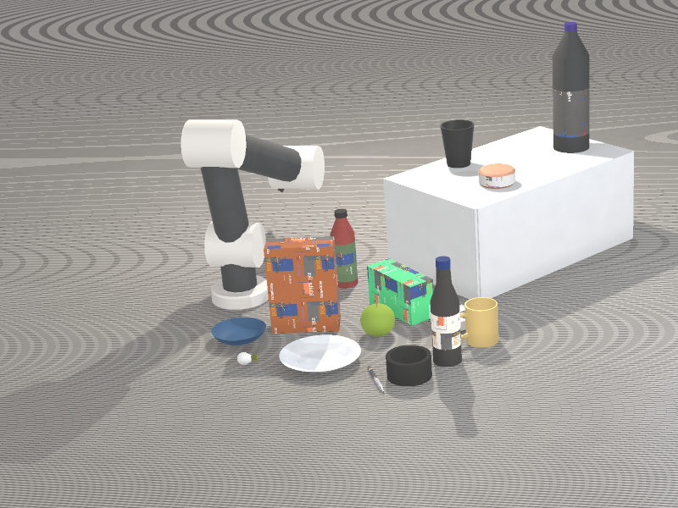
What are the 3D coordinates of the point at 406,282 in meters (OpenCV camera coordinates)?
(0.149, 0.063, 3.020)

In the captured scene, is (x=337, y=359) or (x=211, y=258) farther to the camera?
(x=211, y=258)

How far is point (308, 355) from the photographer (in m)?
2.925

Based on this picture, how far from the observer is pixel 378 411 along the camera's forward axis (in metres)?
2.685

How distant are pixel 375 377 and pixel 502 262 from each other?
0.504m

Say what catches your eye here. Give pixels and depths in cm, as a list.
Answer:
- bulb (247,358): 289.9 cm
- mug (480,322): 288.4 cm

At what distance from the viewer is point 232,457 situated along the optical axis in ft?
8.398

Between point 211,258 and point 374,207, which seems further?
point 374,207

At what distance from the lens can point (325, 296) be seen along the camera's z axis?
9.852ft

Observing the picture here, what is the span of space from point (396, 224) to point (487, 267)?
28.6 centimetres

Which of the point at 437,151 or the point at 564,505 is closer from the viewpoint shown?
the point at 564,505

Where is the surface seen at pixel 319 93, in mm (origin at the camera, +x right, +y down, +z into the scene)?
(-71, -569, 4849)

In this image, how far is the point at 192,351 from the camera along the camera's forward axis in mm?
2990

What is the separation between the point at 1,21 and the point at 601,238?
12.884ft

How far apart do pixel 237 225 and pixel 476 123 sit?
1489 millimetres

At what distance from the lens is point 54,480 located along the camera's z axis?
252.9 cm

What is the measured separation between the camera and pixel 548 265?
10.606 ft

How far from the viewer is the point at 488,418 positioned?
2.626 meters
